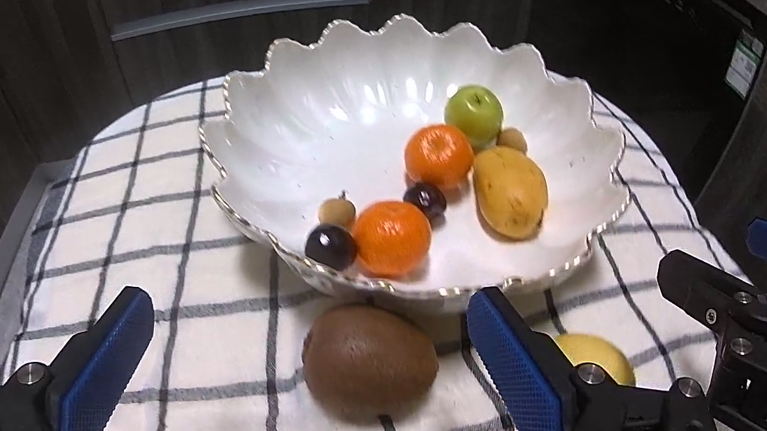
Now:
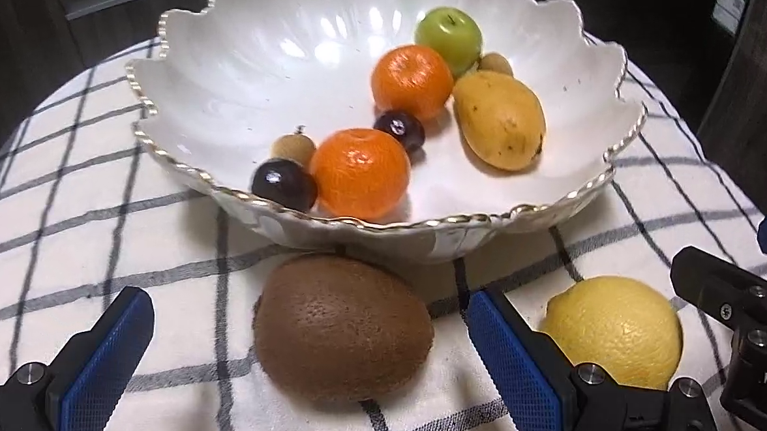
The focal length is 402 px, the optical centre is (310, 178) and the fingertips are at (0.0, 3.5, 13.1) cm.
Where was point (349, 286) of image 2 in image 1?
[378, 330]
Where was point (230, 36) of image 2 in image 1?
[284, 99]
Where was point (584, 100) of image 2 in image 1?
[585, 177]
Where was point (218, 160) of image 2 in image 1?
[276, 217]
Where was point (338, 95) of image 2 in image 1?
[375, 157]
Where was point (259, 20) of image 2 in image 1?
[310, 84]
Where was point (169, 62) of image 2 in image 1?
[232, 123]
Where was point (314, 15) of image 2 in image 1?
[357, 81]
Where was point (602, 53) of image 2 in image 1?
[605, 135]
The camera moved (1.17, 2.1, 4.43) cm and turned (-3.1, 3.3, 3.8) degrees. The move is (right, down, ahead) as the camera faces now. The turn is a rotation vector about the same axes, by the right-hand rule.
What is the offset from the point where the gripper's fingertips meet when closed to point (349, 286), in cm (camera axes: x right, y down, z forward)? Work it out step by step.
Match in image 1: (378, 330)
Lens distortion: too large to triangulate
Estimated depth ≈ 12.4 cm
Right of the camera = (x − centre x) × depth ÷ focal length = (349 − 310) × 12.4 ÷ 402 = 1.2 cm
Down from the camera = (y − centre y) × depth ÷ focal length = (286 − 178) × 12.4 ÷ 402 = 3.3 cm
Offset = (right, down, depth) − fingertips = (1.2, 3.3, 12.4) − (0.0, 3.5, 13.1) = (1.2, -0.2, -0.7) cm
Between the fingers? yes
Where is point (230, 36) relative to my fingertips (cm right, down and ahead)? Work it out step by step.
Match in image 1: (284, 99)
Lens distortion: too large to triangulate
Estimated depth ≈ 27.0 cm
Right of the camera ≈ -5.7 cm
Down from the camera ≈ -10.1 cm
Offset = (right, down, depth) − fingertips = (-5.7, -10.1, 27.0) − (0.0, 3.5, 13.1) = (-5.7, -13.6, 13.9) cm
Between the fingers? no
